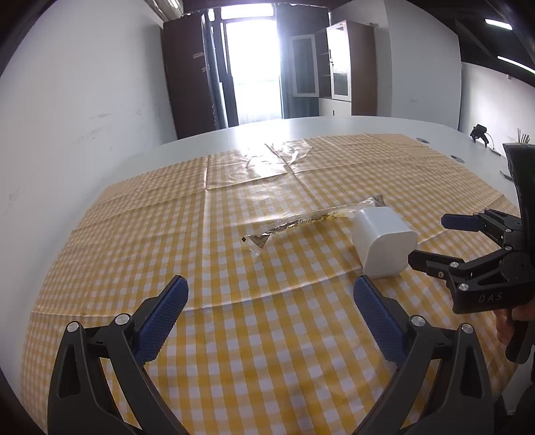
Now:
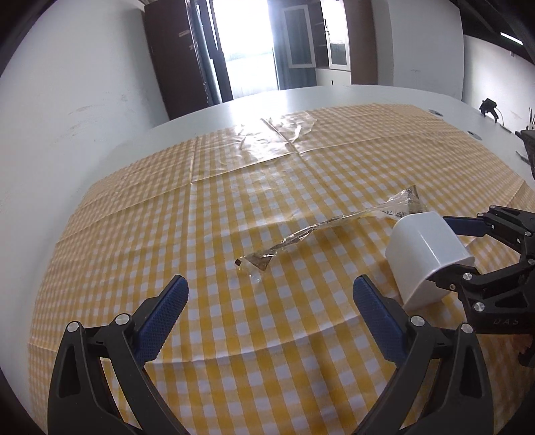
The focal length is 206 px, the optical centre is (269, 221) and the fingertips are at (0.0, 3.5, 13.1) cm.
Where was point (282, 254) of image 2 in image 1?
[275, 239]
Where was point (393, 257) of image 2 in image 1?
[356, 240]
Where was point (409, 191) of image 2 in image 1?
[376, 198]
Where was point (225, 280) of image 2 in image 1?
[232, 254]
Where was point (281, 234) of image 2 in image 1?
[275, 224]
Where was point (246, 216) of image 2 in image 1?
[250, 215]
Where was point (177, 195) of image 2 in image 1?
[194, 198]
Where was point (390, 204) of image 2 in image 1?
[357, 206]
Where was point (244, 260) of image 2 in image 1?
[248, 239]
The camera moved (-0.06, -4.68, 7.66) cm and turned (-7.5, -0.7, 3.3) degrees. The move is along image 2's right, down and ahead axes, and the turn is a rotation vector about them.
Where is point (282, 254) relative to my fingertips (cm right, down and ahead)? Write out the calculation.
In image 1: (275, 239)
Lens distortion: small
Corrected for the turn = (275, 239) rotated by (7.5, 0.7, -3.3) degrees = (278, 212)
Shift in y = 212 - 254 = -42 px
Pixels from centre = 212 - 221 = -9 px
Depth = (focal length * move down - pixels from centre * move ahead) / shift = (206 * (-4.68) - (-9) * 7.66) / (-42) = (-964.08 - (-68.94)) / (-42) = -895.14 / (-42) = 21.3 cm
Right of the camera = (x - centre x) * depth / focal length = (282 - 269) * 21.3 / 206 = 1.3 cm
Down from the camera = (y - centre y) * depth / focal length = (254 - 221) * 21.3 / 206 = 3.4 cm
Offset = (right, down, depth) - fingertips = (1.3, 3.4, 21.3) - (0.0, 3.5, 13.1) = (1.3, -0.1, 8.2) cm
Between the fingers? no
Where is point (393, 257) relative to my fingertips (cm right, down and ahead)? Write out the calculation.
In image 1: (356, 240)
Lens distortion: too large to triangulate
Depth ~ 15.2 cm
Right of the camera ~ 10.6 cm
Down from the camera ~ 3.1 cm
Offset = (right, down, depth) - fingertips = (10.6, 3.1, 15.2) - (0.0, 3.5, 13.1) = (10.6, -0.4, 2.1) cm
Between the fingers? no
